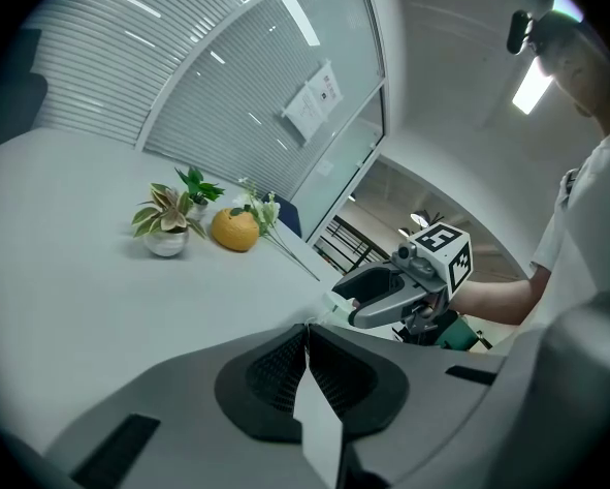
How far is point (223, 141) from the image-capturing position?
2.096 ft

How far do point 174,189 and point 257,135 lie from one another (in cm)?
79.1

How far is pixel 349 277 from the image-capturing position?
229 mm

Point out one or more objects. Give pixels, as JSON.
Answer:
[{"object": "thin pale tape", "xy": [317, 425]}]

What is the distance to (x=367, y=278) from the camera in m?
0.23

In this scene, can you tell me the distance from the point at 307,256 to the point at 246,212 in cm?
29.2

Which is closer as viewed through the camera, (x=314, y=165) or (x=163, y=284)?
(x=163, y=284)

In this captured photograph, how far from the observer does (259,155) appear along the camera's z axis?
844 millimetres

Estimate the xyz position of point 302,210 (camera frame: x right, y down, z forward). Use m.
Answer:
(-0.024, -0.382, 1.723)

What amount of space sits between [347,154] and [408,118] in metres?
1.56

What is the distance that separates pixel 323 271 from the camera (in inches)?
20.37

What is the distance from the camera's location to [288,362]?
0.263 ft

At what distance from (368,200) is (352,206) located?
1.606ft

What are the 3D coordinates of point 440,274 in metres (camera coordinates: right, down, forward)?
(0.170, 0.037, 0.157)

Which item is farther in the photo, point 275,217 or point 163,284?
point 275,217

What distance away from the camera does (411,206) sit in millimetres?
2876

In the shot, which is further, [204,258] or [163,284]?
[204,258]

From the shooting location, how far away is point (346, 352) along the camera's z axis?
0.219 feet
